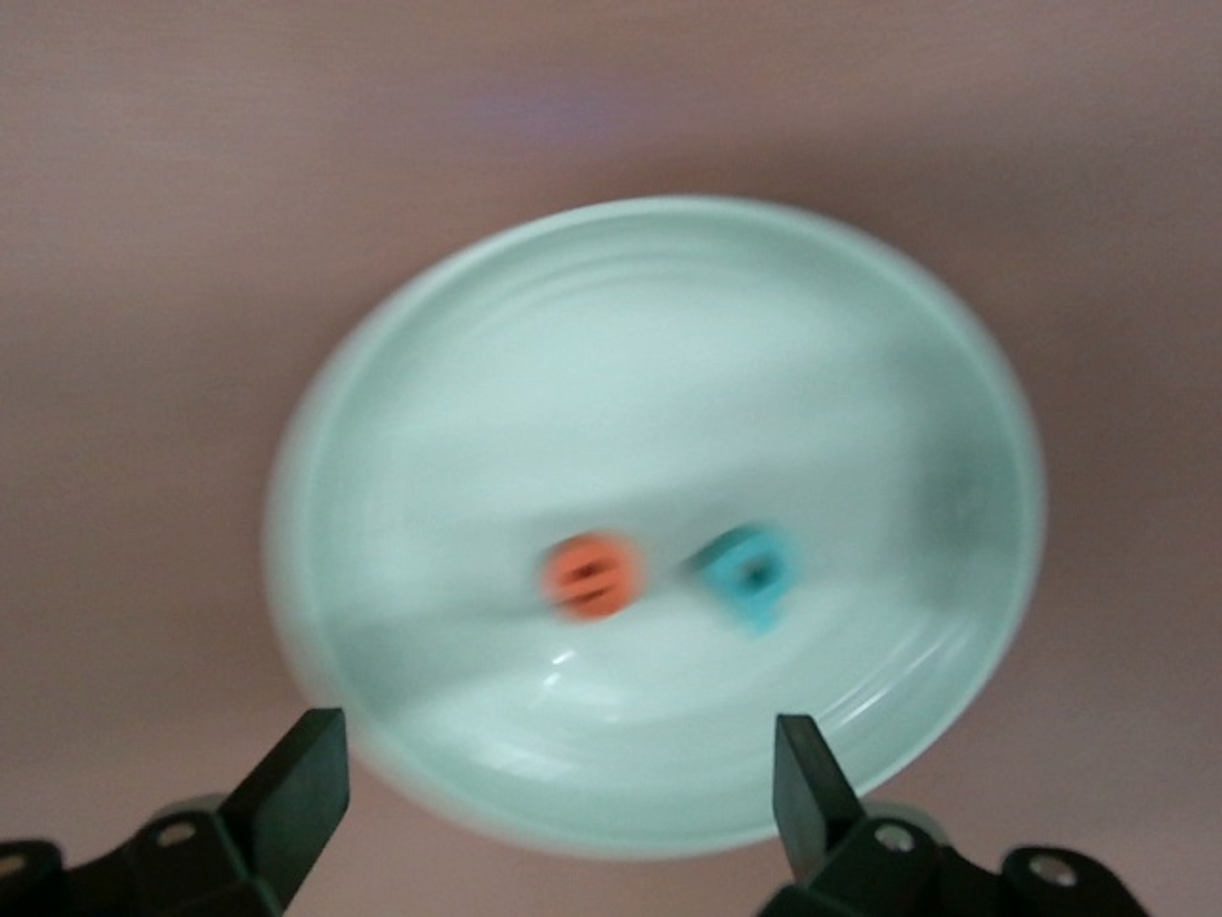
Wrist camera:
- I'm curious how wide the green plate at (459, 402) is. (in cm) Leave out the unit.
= 21
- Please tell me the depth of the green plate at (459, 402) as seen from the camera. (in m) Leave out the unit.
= 0.19
